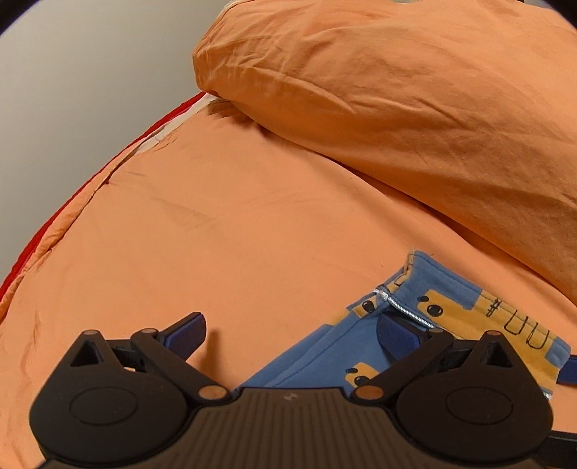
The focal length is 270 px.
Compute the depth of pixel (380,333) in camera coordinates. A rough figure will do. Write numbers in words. Thirteen centimetres.
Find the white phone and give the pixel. Not in the image.
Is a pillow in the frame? Yes.
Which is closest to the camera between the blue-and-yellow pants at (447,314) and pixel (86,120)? The blue-and-yellow pants at (447,314).
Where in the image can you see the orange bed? (224,224)
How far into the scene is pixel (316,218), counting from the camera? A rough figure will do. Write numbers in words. Twenty-one centimetres.
